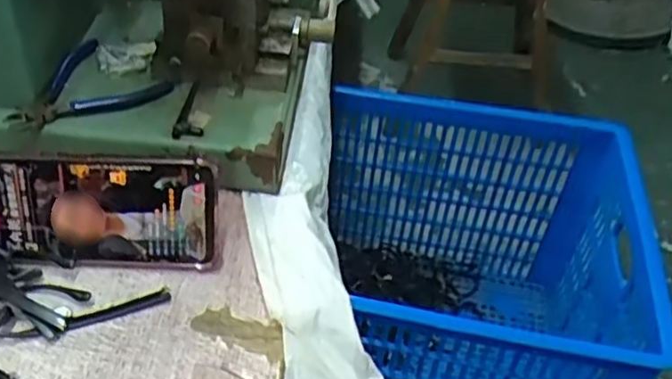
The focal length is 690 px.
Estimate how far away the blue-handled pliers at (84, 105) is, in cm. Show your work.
Opposite edges: (4, 120), (175, 83)
Actual size parallel to the image plane ≈ 13.2 cm
Size in the image = √((175 − 4)² + (120 − 83)²) = 175 px
Distance = focal length × actual size ÷ size in the image = 690 × 13.2 ÷ 175 = 52.0 cm
